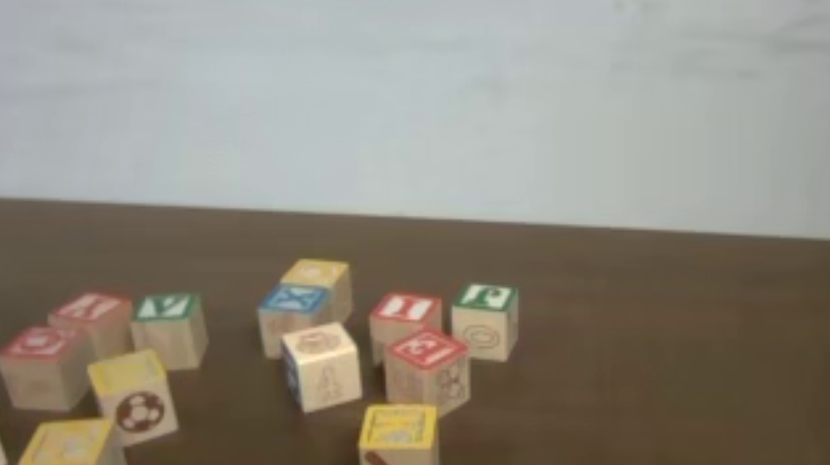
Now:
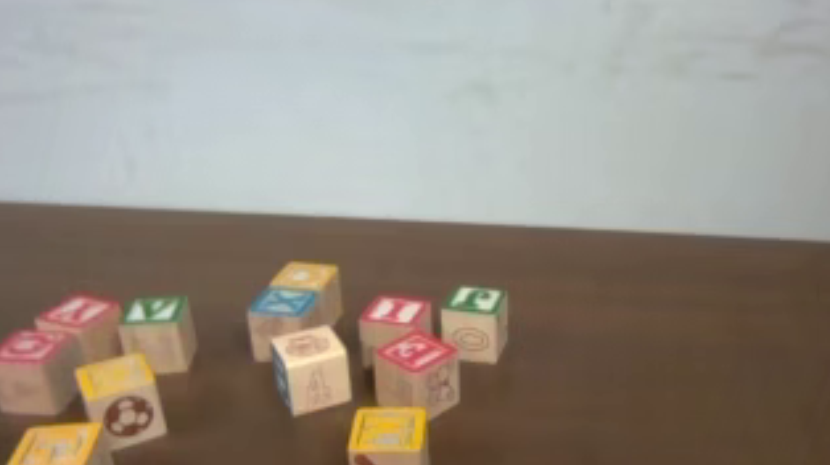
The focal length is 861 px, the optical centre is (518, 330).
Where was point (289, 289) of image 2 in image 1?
[299, 286]
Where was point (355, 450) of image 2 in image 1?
[365, 447]
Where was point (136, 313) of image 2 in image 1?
[147, 309]
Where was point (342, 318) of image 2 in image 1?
[352, 315]
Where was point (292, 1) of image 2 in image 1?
out of view
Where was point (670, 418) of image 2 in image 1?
[680, 417]
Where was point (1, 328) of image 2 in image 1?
[14, 324]
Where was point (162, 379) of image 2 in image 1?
[173, 375]
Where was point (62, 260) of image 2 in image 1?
[74, 256]
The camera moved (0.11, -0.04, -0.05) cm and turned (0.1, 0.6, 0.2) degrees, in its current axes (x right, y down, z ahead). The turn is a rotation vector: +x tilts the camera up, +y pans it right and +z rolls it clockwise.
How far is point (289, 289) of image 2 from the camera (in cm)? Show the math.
Same point in image 1: (299, 286)
Lens distortion: small
Corrected for the turn = (299, 286) rotated by (-0.1, -0.6, -0.2) degrees = (289, 288)
Shift in y = 288 − 289 = -1 px, too small to triangulate
Depth by eye ≈ 47.3 cm
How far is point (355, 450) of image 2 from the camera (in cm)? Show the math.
Same point in image 1: (365, 447)
Lens distortion: small
Corrected for the turn = (365, 447) rotated by (-0.1, -0.6, -0.2) degrees = (356, 449)
Shift in x = 356 − 355 = 1 px, too small to triangulate
Depth by eye ≈ 35.1 cm
